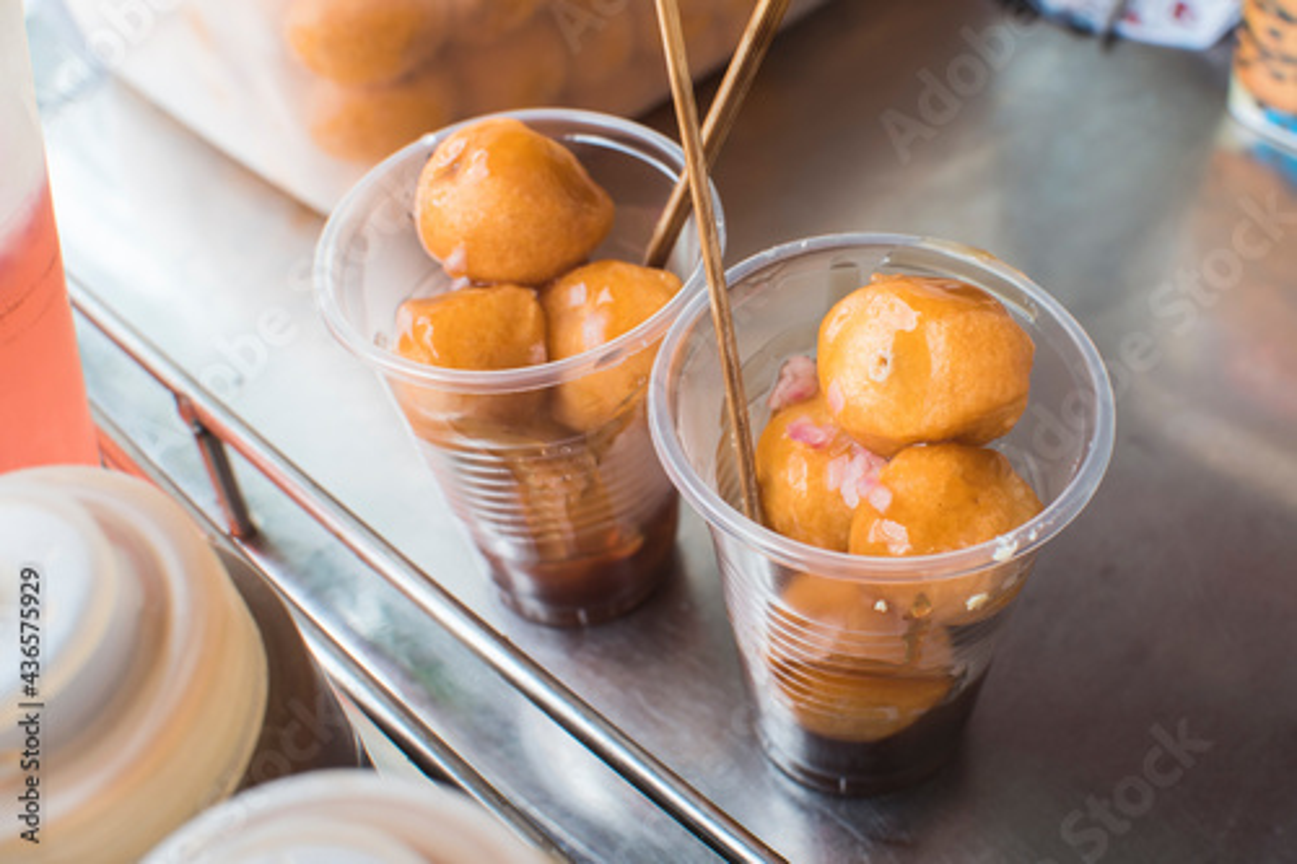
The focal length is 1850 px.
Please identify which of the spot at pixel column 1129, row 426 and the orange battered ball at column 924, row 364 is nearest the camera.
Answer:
orange battered ball at column 924, row 364
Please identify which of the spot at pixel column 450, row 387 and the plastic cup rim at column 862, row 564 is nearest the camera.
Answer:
plastic cup rim at column 862, row 564
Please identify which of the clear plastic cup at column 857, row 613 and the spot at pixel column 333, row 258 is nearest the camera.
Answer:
clear plastic cup at column 857, row 613
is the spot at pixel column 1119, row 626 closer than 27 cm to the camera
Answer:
no
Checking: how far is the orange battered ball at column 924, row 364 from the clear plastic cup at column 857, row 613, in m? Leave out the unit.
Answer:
0.052
